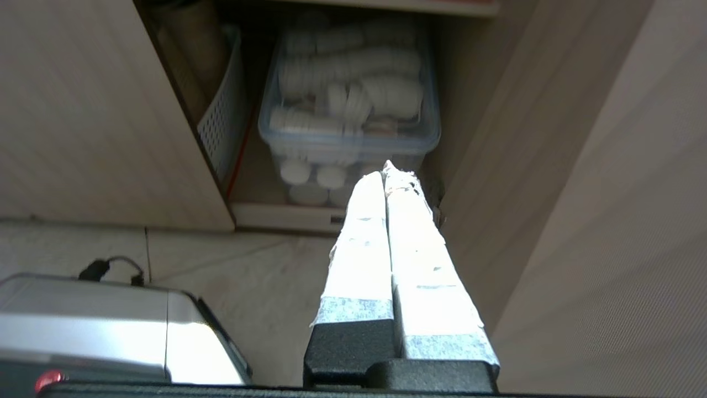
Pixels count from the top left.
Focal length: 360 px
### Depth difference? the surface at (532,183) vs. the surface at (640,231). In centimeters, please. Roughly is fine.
Estimated 12 centimeters.

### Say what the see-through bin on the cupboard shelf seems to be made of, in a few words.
Clear plastic

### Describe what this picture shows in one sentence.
A gripper with two white-wrapped fingers points toward an open wooden cabinet holding a clear plastic bin of pale items and a white perforated basket, with a silver and grey object on the left.

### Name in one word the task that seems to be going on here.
Unclear

